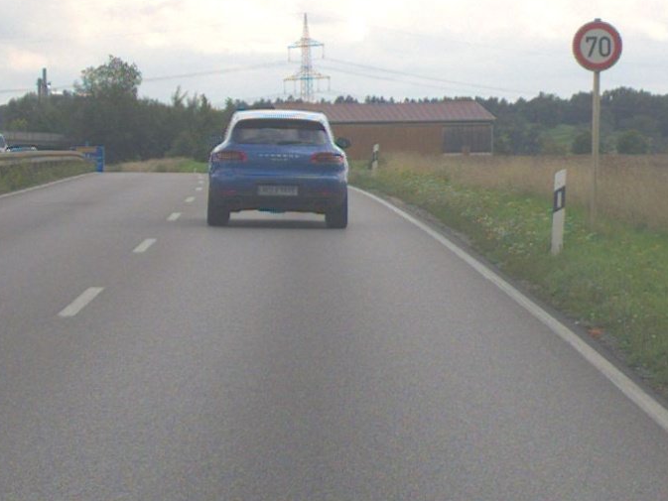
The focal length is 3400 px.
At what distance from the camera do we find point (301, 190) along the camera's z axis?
44924mm

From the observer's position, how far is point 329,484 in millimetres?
14055

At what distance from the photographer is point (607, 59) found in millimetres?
40792

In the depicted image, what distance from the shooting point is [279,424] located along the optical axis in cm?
1684

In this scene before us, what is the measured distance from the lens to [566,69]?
4127cm

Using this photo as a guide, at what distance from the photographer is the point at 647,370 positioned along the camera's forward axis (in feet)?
67.4

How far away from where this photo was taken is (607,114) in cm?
4159

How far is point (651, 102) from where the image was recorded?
41.3 metres

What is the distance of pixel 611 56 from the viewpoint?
4128 cm
